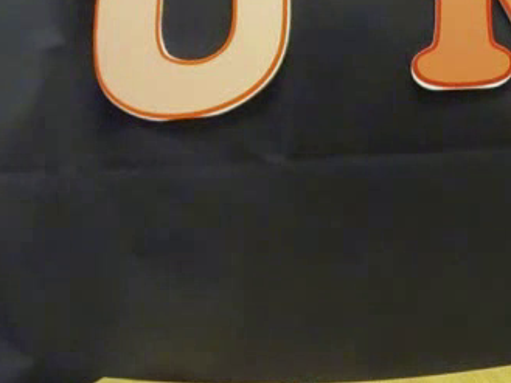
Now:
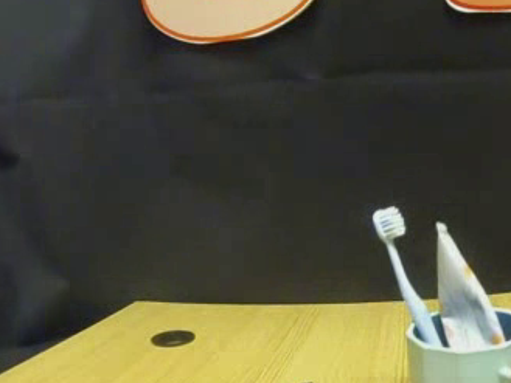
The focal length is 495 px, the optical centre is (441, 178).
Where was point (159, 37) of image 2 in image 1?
[114, 112]
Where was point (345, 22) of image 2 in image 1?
[308, 99]
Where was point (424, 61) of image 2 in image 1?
[391, 139]
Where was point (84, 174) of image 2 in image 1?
[43, 250]
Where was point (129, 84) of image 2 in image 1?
[85, 159]
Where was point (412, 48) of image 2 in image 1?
[379, 127]
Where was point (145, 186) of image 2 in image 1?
[105, 266]
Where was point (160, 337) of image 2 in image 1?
out of view
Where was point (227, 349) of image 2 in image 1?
out of view
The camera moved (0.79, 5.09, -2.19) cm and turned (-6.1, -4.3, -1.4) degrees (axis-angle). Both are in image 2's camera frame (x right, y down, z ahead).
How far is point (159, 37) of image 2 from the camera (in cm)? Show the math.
In image 1: (114, 112)
Lens distortion: too large to triangulate
Depth by eye ~ 56.4 cm
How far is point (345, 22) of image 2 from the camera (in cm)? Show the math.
In image 1: (308, 99)
Lens distortion: too large to triangulate
Depth by eye ~ 58.0 cm
